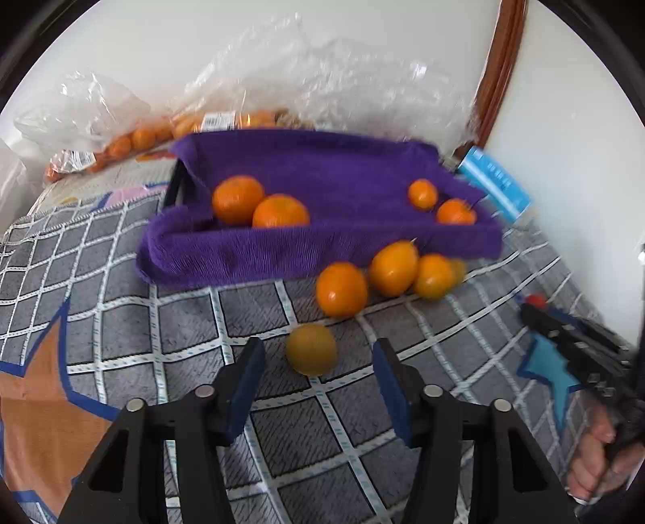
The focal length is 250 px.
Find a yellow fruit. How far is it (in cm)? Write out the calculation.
Pixel: (312, 352)
Endpoints: (311, 323), (311, 375)
Size in pixels = 375 - 323 = 52 px
Physical size: about 2.6 cm
Distance = focal length * physical size / size in pixels = 250 * 2.6 / 52 = 12.5 cm
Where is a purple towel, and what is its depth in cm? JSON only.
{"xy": [350, 181], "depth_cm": 26.5}
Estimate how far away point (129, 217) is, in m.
0.167
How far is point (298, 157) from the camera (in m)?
0.280
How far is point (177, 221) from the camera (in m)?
0.126
